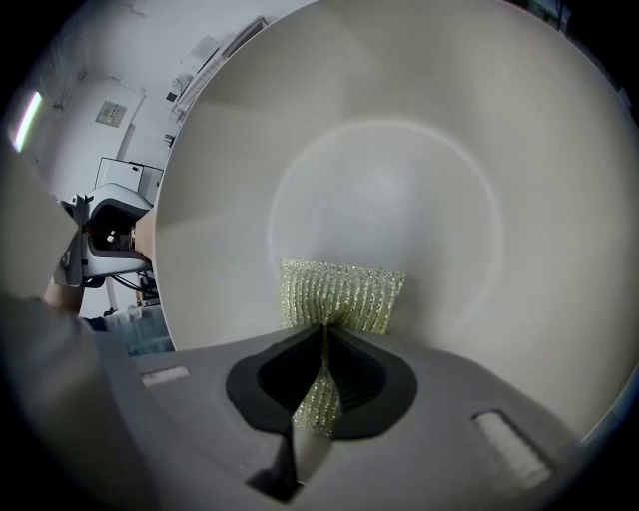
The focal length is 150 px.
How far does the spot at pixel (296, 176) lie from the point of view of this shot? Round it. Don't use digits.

fourteen centimetres

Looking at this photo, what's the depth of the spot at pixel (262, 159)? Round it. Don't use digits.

twelve centimetres

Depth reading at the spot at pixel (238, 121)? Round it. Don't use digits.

ten centimetres

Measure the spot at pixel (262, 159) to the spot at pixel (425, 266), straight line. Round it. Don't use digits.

seventeen centimetres

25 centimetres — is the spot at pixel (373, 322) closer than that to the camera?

yes

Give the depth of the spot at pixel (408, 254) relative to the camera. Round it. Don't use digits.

ten centimetres

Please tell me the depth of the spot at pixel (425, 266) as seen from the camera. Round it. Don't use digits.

ten centimetres

